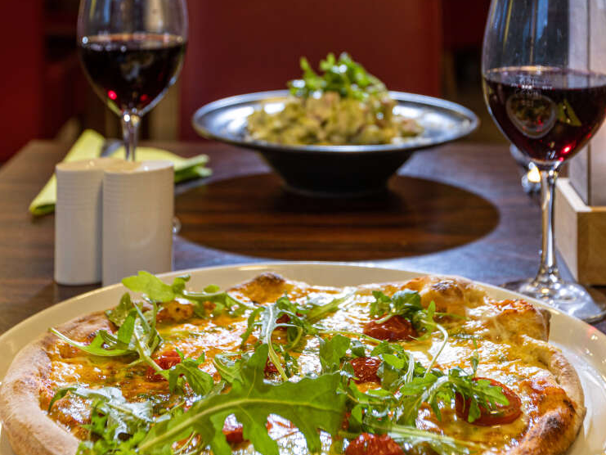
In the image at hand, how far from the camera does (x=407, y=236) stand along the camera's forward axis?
103 cm

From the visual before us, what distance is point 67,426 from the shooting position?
53 cm

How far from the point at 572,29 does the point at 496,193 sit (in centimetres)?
44

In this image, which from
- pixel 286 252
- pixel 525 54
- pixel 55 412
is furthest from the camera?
pixel 286 252

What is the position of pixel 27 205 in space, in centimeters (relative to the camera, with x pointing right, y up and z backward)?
(-28, 2, -115)

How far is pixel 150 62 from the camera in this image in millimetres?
1078

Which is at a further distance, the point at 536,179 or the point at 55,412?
the point at 536,179

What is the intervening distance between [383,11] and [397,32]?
45 millimetres

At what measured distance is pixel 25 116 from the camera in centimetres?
345

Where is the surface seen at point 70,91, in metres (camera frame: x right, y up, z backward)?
(-0.80, 0.47, -3.79)

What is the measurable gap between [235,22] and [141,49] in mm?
887

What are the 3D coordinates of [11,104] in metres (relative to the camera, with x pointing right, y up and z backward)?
(-0.90, 0.38, -3.43)

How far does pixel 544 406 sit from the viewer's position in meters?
0.55

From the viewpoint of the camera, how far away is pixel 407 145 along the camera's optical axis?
1091mm

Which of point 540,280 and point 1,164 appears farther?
point 1,164

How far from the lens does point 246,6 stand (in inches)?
76.3

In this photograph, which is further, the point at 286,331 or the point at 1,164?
the point at 1,164

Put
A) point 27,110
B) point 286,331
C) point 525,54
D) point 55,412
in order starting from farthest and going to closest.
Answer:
point 27,110, point 525,54, point 286,331, point 55,412

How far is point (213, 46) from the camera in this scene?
6.33 ft

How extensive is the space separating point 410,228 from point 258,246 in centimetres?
16

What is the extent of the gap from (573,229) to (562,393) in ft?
1.19

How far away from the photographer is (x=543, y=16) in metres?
0.76

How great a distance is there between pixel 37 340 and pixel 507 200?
650mm
